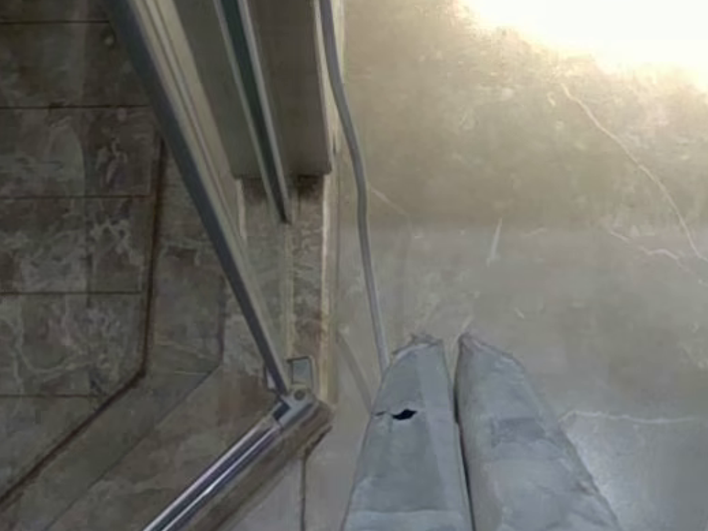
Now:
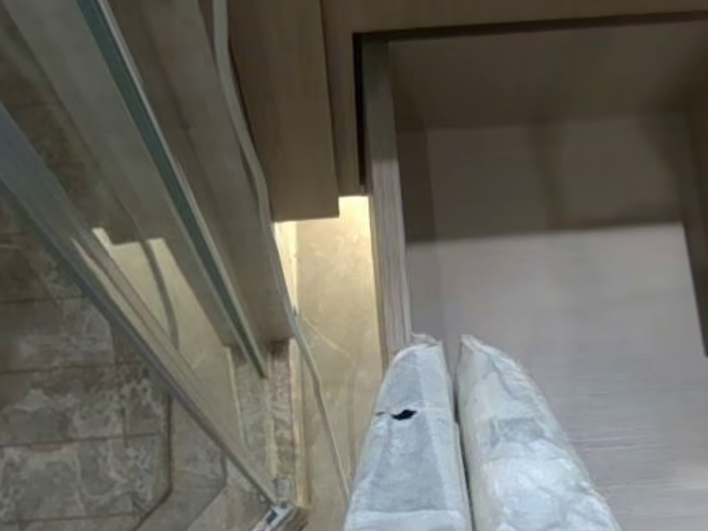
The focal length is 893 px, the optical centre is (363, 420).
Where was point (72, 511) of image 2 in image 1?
[7, 387]
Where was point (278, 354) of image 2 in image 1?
[309, 193]
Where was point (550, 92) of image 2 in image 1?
out of view
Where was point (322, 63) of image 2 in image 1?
out of view
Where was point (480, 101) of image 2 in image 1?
out of view
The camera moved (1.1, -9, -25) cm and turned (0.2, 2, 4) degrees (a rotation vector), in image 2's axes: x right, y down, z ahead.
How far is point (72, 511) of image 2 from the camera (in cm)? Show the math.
Same point in image 1: (7, 387)
Lens distortion: small
With the camera's turn undone = (7, 387) rotated by (-0.2, -2, -4) degrees = (-31, 416)
Parallax in x = -31 − 72 = -103 px
Pixels from centre = -31 − 363 = -394 px
Depth = (focal length × move right − pixels from centre × move ahead) / parallax = (893 × 1.1 − (-394) × (-25)) / (-103) = (982.3 − 9850) / (-103) = -8867.7 / (-103) = 86.1 cm
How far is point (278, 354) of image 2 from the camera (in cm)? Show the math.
Same point in image 1: (309, 193)
Lens distortion: small
With the camera's turn undone = (309, 193) rotated by (-0.2, -2, -4) degrees = (262, 201)
Parallax in y = 201 − 354 = -153 px
Pixels from centre = 201 − 420 = -219 px
Depth = (focal length × move down − pixels from centre × move ahead) / parallax = (893 × (-9) − (-219) × (-25)) / (-153) = (-8037 − 5475) / (-153) = -13512 / (-153) = 88.3 cm
